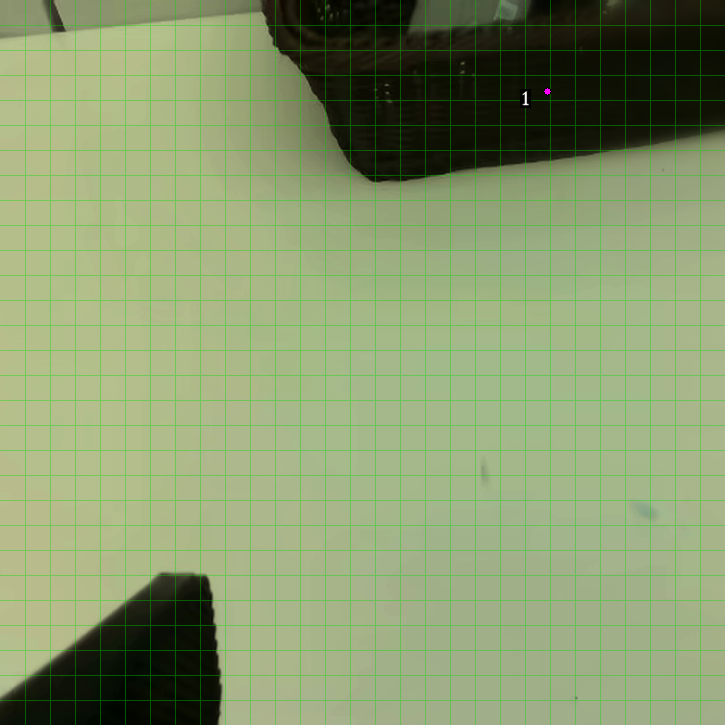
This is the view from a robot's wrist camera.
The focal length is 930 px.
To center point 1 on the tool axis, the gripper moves 0.046 meters right and 0.017 meters up.
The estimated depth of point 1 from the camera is 0.514 meters.
